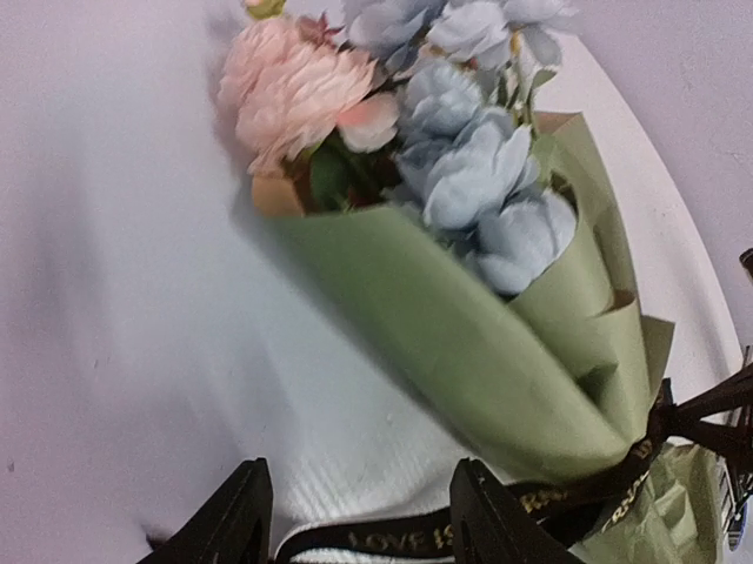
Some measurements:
Locate the flowers in 3D relative to the camera. Output x, y, z in cm, where the axes are x right, y down, z forward. (1.0, -6.7, 16.3)
